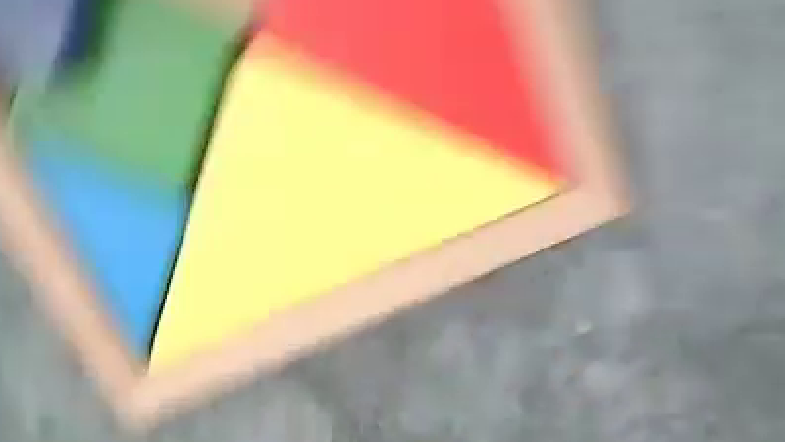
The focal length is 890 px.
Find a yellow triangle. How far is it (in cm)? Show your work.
Location: (328, 183)
Edge pixels: (251, 46), (354, 278)
Size in pixels = √((354 − 251)² + (278 − 46)²) = 254 px
True size ≈ 5.2 cm
Distance = focal length × true size ÷ size in pixels = 890 × 5.2 ÷ 254 = 18.2 cm
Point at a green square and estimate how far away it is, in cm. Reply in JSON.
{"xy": [136, 105], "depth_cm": 18.3}
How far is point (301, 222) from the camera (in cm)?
19.2
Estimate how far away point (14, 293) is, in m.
0.206
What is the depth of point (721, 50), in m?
0.199
